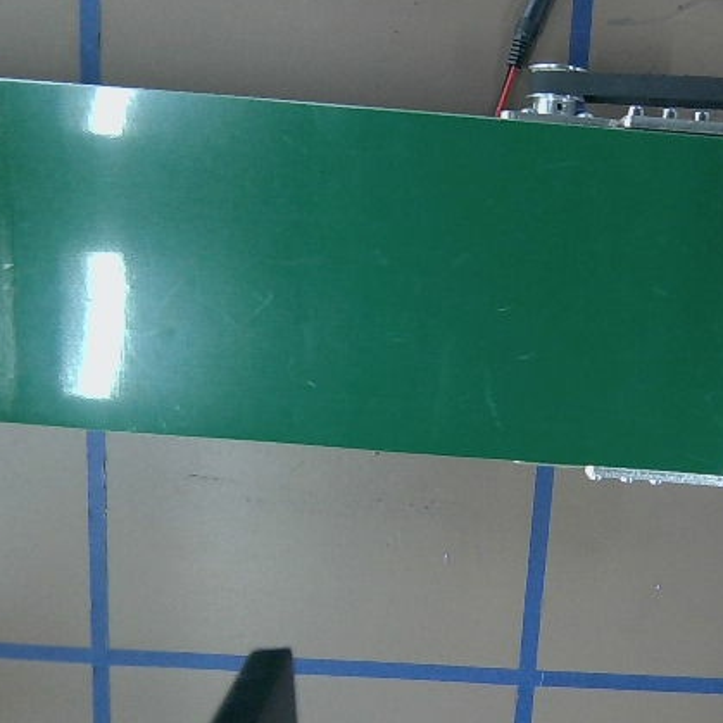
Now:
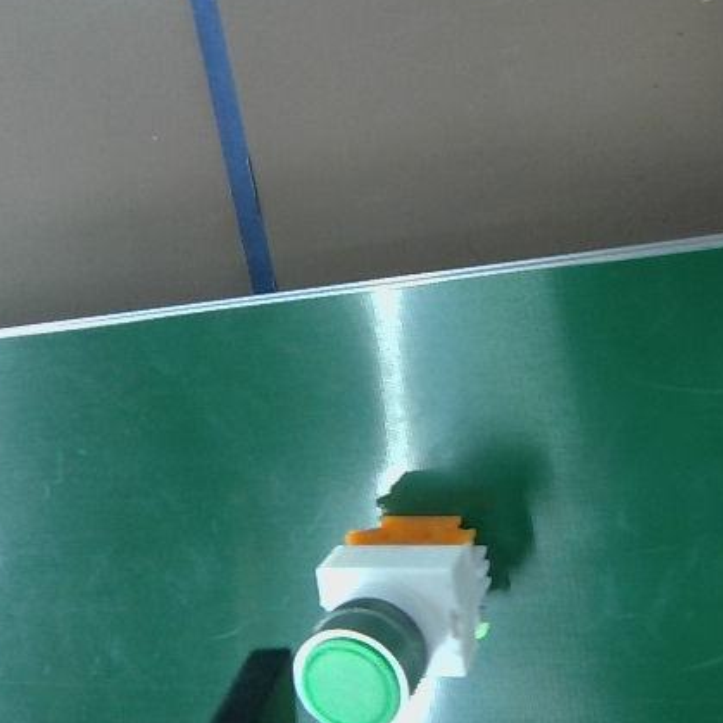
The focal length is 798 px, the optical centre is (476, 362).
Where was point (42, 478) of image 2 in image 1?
out of view
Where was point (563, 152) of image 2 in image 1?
[331, 58]
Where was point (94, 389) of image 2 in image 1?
out of view
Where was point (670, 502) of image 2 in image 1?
[357, 266]
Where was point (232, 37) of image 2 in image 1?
out of view
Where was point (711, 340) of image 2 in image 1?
[395, 168]
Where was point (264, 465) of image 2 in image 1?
[84, 205]
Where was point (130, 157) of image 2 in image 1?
out of view
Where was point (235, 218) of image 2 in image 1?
[78, 47]
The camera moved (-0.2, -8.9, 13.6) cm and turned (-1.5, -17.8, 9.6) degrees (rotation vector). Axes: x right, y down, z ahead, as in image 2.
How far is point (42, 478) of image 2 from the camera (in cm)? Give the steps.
Match in image 1: out of view, so can't triangulate
Estimated depth ≈ 26.3 cm
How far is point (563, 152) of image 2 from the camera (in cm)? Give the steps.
Match in image 1: (331, 58)
Lens distortion: small
Corrected for the turn = (331, 58) rotated by (1.5, 17.8, -9.6) degrees = (529, 47)
Disparity in y = 47 - 152 = -105 px
Pixels from centre = 47 - 362 = -315 px
Depth = (focal length · move down - pixels from centre · move ahead) / disparity = (798 · (-8.9) - (-315) · 13.6) / (-105) = (-7102.2 - (-4284)) / (-105) = -2818.2 / (-105) = 26.8 cm
